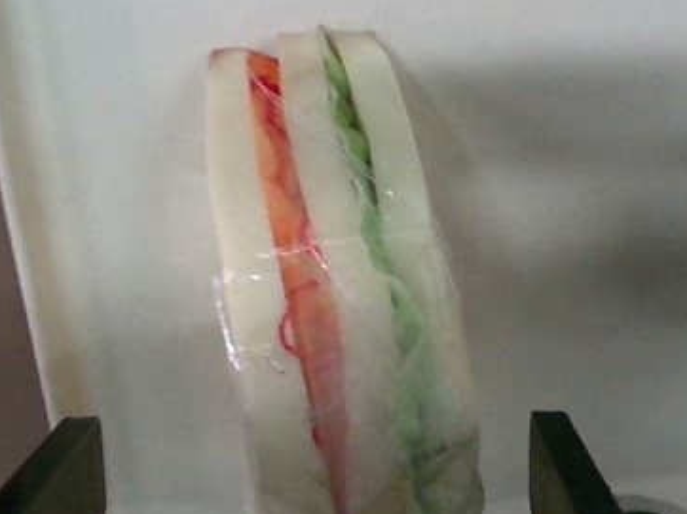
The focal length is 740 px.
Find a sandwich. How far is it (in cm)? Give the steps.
Position in the image: (342, 317)
Edges: (228, 346), (456, 305)
Size in pixels = √((456 − 228)² + (346 − 305)²) = 232 px
Actual size ≈ 4.3 cm
Depth = focal length × actual size / size in pixels = 740 × 4.3 / 232 = 13.7 cm
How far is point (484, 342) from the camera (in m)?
0.214
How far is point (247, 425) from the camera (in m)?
0.136
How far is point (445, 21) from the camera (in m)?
0.193
